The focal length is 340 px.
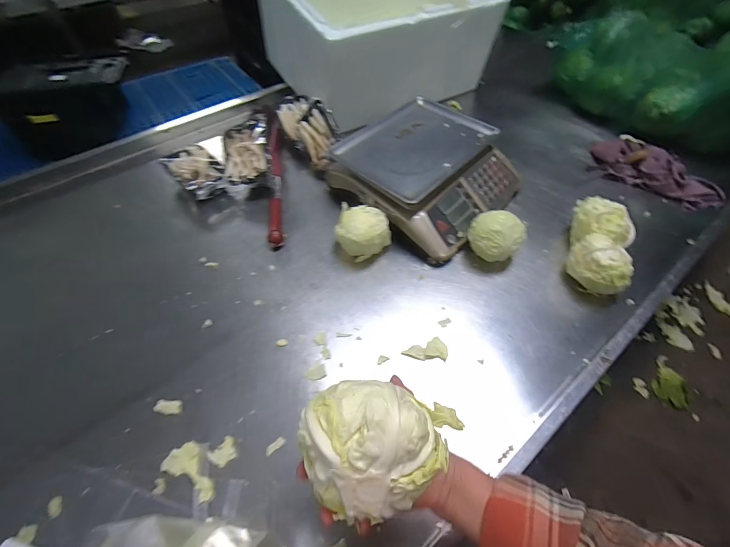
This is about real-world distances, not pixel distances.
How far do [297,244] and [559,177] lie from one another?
2.234ft

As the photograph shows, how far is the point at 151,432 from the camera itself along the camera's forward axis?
50.1 centimetres

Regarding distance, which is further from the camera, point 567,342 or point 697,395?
point 697,395

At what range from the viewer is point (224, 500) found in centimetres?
46.0

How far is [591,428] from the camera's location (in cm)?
124.1

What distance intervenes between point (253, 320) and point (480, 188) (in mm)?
547

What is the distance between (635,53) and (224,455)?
52.03 inches

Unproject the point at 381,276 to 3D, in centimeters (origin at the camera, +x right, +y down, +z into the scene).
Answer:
(3.2, 0.6, 66.7)

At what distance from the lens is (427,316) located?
0.617 m

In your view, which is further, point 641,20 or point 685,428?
point 685,428

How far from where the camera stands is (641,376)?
1317mm

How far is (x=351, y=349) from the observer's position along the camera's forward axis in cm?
58.1

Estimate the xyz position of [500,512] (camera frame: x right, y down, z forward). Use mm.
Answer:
(119, 211, 297)

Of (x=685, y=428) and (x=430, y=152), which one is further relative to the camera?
(x=685, y=428)

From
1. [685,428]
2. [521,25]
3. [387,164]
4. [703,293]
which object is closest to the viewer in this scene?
[387,164]

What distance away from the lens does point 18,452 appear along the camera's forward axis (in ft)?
1.574

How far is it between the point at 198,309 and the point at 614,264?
74.4cm

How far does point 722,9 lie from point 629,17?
3.972ft

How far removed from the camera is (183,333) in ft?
1.962

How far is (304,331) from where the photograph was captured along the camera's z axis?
600 mm

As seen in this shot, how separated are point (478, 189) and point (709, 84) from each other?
0.633 metres

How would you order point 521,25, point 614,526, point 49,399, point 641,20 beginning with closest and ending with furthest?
point 614,526 < point 49,399 < point 641,20 < point 521,25

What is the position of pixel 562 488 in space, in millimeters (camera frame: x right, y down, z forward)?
(645, 703, 1097)
